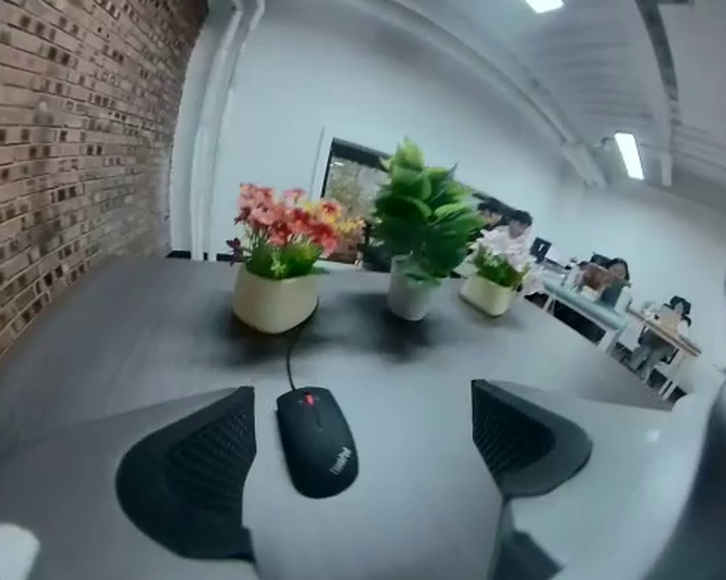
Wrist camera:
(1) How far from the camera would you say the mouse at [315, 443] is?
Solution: 159mm.
